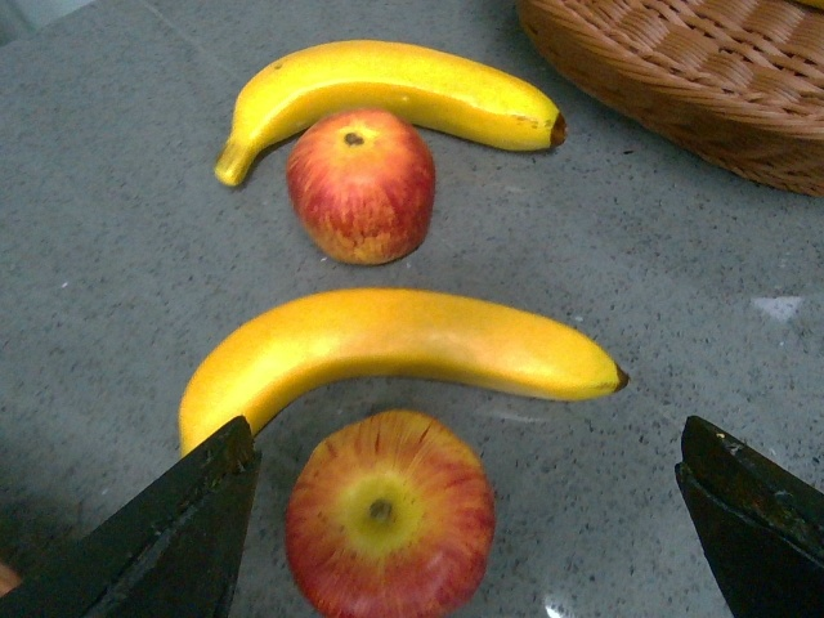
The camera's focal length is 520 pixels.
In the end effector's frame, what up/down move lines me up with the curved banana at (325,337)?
down by 45 mm
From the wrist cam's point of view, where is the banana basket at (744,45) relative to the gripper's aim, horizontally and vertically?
right by 202 mm / up by 57 mm
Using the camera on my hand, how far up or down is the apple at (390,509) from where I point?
down by 60 mm
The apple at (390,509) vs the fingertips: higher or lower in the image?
lower
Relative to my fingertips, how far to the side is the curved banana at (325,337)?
left by 45 mm
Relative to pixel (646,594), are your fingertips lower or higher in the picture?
higher
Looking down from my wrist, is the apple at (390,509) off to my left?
yep
